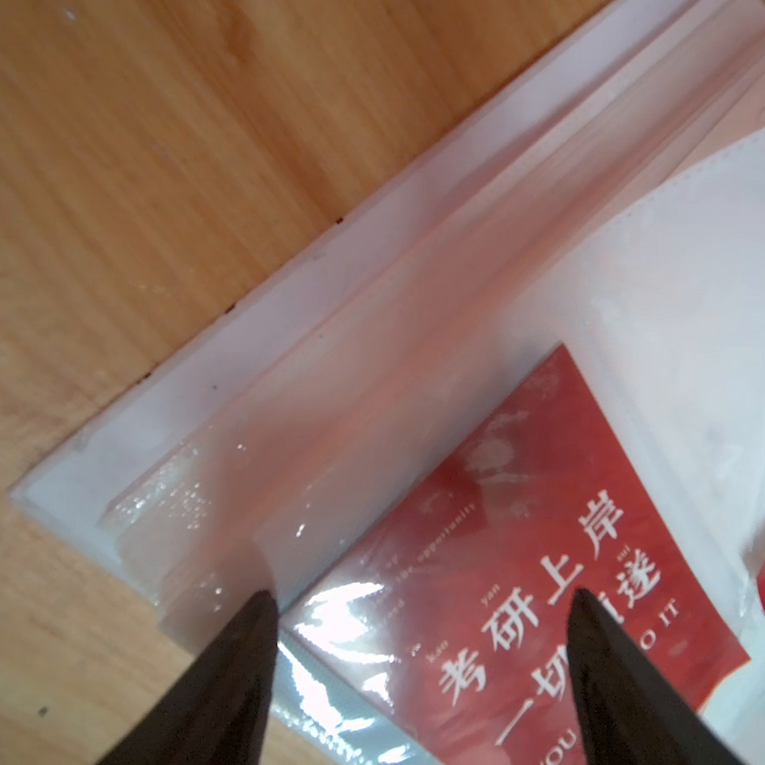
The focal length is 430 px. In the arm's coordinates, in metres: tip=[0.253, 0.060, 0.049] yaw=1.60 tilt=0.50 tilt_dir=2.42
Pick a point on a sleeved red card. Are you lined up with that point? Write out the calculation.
Sleeved red card: pixel (433, 617)
Spot straight below the gripper: (392, 574)
Offset right in the picture: about 0.011 m
Offset up in the picture: about -0.012 m
Picture right, in the arm's axes = (cos(yaw), sin(yaw)) = (cos(1.60), sin(1.60)) = (-0.029, 1.000)
Picture up, in the arm's axes = (-sin(yaw), cos(yaw)) = (-1.000, -0.029)
Move = offset right * picture right + offset up * picture up = 0.011 * (-0.029, 1.000) + (-0.012) * (-1.000, -0.029) = (0.012, 0.011) m
New position = tip + move = (0.253, 0.060) + (0.012, 0.011) = (0.265, 0.071) m
Length of the move = sqrt(0.012^2 + 0.011^2) = 0.016 m
Lined up (within 0.02 m)? 0.016 < 0.02, so yes
